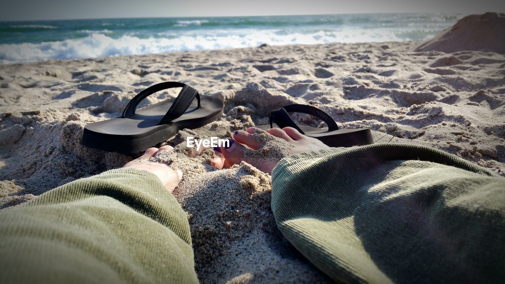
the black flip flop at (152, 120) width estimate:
8 cm
